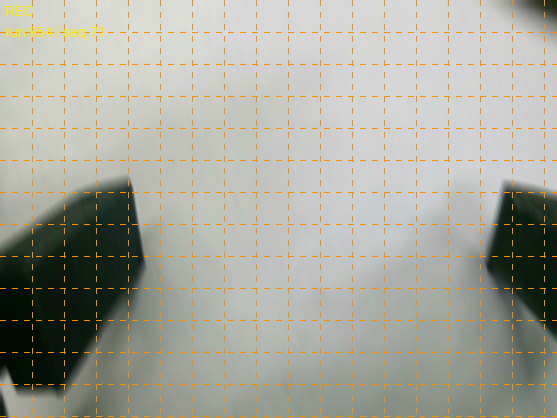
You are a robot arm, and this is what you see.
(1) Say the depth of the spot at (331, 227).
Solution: Approx. 10.2 centimetres.
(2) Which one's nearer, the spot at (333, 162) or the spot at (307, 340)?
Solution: The spot at (307, 340).
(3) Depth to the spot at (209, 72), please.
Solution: Approx. 12.5 centimetres.
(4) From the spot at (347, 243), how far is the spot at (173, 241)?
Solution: Approx. 4.6 centimetres.
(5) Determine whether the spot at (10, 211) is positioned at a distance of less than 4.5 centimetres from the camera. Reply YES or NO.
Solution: NO.
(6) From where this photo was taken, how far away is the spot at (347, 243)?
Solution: Approx. 10.0 centimetres.
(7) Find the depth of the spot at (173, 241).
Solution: Approx. 10.1 centimetres.
